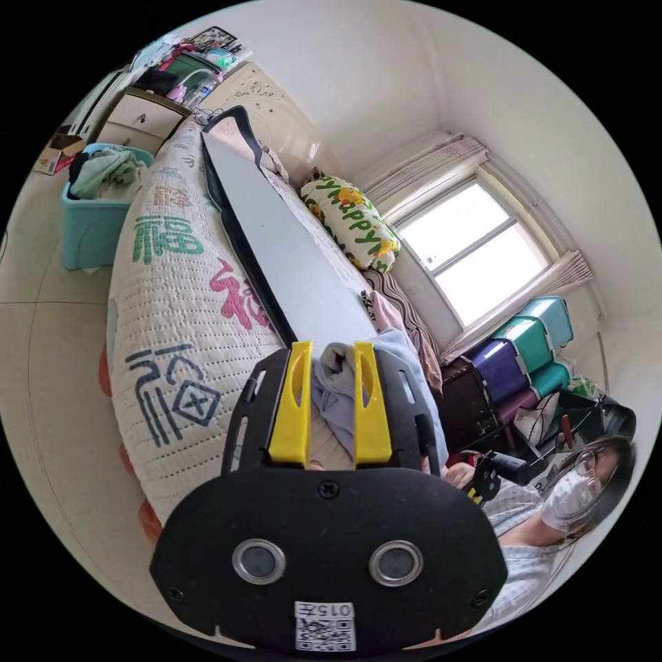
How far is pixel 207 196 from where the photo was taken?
0.993ft

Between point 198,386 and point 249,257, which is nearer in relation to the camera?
point 198,386

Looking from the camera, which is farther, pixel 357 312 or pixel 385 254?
pixel 385 254

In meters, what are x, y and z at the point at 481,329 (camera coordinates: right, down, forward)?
(1.475, -0.078, 1.595)

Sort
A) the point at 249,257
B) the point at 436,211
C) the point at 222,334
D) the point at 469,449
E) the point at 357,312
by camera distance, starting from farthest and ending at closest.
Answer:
the point at 436,211
the point at 469,449
the point at 357,312
the point at 249,257
the point at 222,334

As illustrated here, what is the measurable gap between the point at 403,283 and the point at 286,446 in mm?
2261

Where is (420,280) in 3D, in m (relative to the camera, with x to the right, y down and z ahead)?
(0.990, -0.648, 2.003)

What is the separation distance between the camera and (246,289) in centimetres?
25.9

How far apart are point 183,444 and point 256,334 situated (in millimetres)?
150

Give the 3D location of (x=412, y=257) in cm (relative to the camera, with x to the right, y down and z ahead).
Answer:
(91.1, -92.7, 202.4)

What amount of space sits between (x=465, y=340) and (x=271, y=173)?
7.578 ft

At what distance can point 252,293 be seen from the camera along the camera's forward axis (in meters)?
0.265

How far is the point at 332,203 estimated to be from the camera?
155.2 centimetres

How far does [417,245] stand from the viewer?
214.2cm

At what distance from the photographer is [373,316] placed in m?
0.892

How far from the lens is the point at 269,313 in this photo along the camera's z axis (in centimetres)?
26.7

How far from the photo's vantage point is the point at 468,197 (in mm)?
1805

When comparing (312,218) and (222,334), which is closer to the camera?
(222,334)

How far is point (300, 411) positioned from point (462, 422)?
1717mm

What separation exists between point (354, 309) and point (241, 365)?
1.651 ft

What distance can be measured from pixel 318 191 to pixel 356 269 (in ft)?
2.806

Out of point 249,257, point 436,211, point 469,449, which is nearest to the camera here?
point 249,257

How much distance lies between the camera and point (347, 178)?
2093 mm
